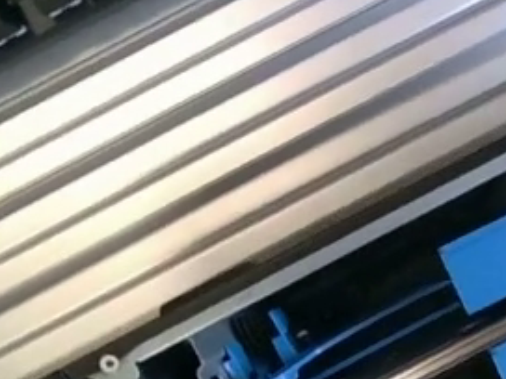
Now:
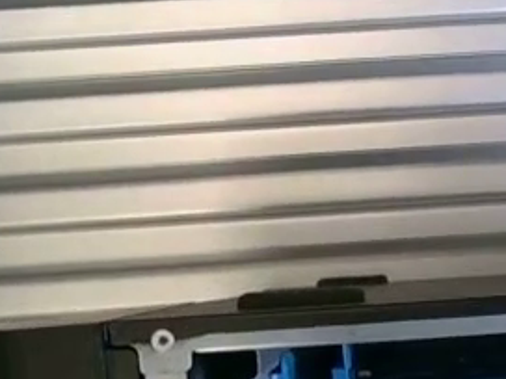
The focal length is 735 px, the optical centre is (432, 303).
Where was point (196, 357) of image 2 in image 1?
[142, 366]
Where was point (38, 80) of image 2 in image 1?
out of view
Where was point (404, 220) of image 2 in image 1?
[312, 204]
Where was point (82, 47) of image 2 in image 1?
out of view
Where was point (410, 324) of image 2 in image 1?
[290, 267]
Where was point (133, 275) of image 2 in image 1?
hidden
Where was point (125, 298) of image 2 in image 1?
hidden
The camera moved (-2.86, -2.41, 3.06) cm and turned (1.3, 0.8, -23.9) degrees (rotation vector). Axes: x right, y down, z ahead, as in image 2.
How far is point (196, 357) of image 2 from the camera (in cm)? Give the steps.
In image 1: (142, 366)
Lens distortion: small
Corrected for the turn = (142, 366) rotated by (-1.3, -0.8, 23.9) degrees = (126, 257)
Disparity in y = 257 - 357 = -100 px
Pixels from centre = 257 - 303 = -46 px
Depth = (focal length * move down - pixels from centre * move ahead) / disparity = (735 * (-2.41) - (-46) * 3.06) / (-100) = (-1771.35 - (-140.76)) / (-100) = -1630.59 / (-100) = 16.3 cm
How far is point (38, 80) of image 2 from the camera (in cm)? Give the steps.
In image 1: out of view, so can't triangulate
Depth by eye: about 32.4 cm
